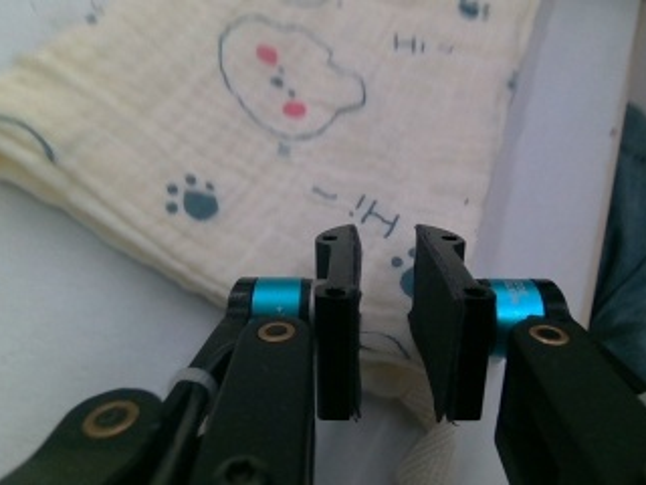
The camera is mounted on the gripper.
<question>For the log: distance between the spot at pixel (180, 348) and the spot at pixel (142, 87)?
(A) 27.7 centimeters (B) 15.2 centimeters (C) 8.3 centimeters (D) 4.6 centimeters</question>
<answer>C</answer>
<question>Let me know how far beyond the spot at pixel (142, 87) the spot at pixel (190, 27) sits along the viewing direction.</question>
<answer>2.3 centimeters</answer>
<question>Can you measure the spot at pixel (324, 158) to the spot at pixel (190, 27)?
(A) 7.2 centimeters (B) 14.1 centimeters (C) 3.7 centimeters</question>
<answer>A</answer>
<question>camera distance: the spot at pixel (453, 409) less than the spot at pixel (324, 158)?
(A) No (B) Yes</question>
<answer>B</answer>
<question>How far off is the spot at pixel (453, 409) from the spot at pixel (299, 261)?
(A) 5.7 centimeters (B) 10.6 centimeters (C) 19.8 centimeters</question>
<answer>A</answer>
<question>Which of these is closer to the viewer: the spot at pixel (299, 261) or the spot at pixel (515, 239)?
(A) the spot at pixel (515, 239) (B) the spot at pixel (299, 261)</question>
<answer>B</answer>
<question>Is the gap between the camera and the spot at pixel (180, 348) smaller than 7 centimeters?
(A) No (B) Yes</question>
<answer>A</answer>
